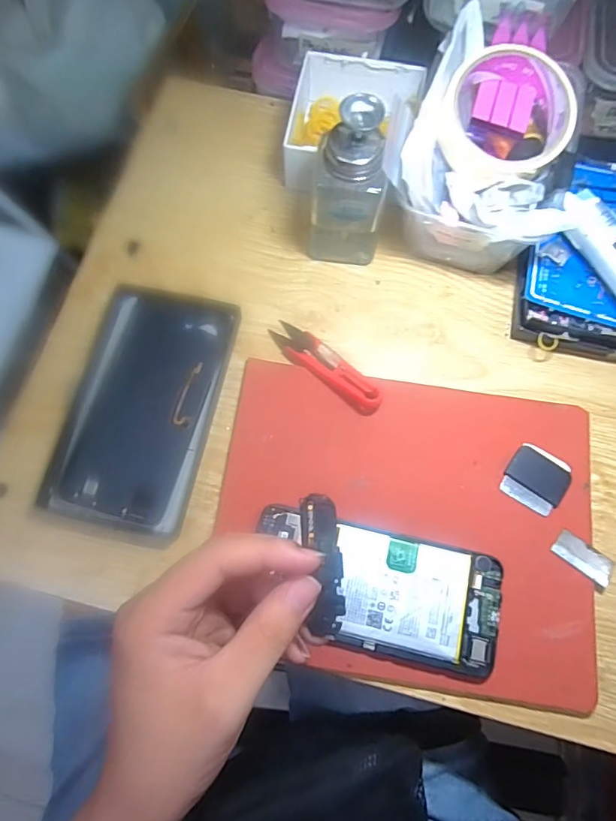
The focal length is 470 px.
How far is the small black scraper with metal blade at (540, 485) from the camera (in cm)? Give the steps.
Edges: (508, 462), (564, 497)
True size: about 4.5 cm
Size in pixels = sqrt((564 - 508)^2 + (497 - 462)^2) = 66 px
Depth = focal length * true size / size in pixels = 470 * 4.5 / 66 = 32.0 cm
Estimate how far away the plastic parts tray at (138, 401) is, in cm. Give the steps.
Edges: (173, 293), (105, 526)
True size: about 17.6 cm
Size in pixels = sqrt((173 - 105)^2 + (526 - 293)^2) = 243 px
Depth = focal length * true size / size in pixels = 470 * 17.6 / 243 = 34.0 cm
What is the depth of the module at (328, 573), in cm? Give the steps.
Edges: (318, 494), (327, 637)
True size: about 7.1 cm
Size in pixels = sqrt((327 - 318)^2 + (637 - 494)^2) = 143 px
Depth = focal length * true size / size in pixels = 470 * 7.1 / 143 = 23.3 cm
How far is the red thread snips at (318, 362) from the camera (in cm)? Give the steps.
Edges: (269, 330), (377, 410)
True size: about 10.0 cm
Size in pixels = sqrt((377 - 269)^2 + (410 - 330)^2) = 134 px
Depth = focal length * true size / size in pixels = 470 * 10.0 / 134 = 35.1 cm
